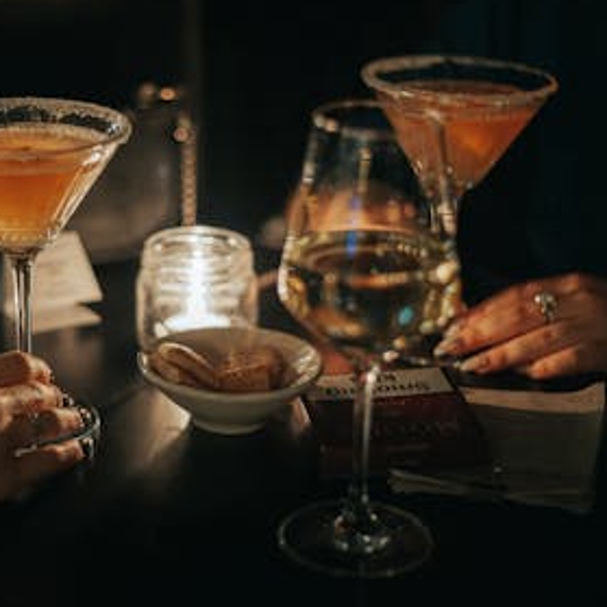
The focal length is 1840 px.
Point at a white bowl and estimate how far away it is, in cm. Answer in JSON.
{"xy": [236, 403], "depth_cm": 90.7}
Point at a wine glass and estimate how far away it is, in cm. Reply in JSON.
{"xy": [362, 314], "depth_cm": 79.2}
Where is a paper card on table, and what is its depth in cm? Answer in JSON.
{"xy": [527, 449], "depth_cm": 90.9}
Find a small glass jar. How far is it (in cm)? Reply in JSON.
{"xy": [194, 281], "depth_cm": 105.1}
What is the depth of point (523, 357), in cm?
101.8
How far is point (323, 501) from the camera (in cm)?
88.0
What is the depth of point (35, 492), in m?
0.882
